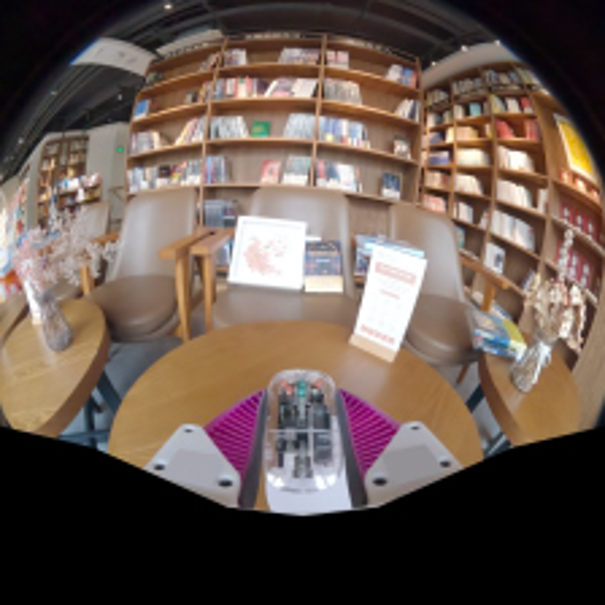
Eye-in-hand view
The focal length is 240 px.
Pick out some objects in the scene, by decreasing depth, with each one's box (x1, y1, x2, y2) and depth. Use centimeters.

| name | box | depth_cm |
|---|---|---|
| book | [259, 159, 281, 184] | 181.3 |
| book | [381, 173, 402, 200] | 177.1 |
| book | [251, 122, 270, 138] | 159.3 |
| brown leather chair | [192, 186, 359, 330] | 100.9 |
| book | [305, 240, 343, 292] | 96.4 |
| white framed picture | [227, 216, 308, 289] | 95.3 |
| brown leather chair | [89, 189, 200, 343] | 76.5 |
| brown leather chair | [389, 205, 478, 370] | 76.5 |
| white sign stand | [348, 246, 427, 362] | 42.1 |
| round wooden side table | [108, 321, 483, 467] | 38.4 |

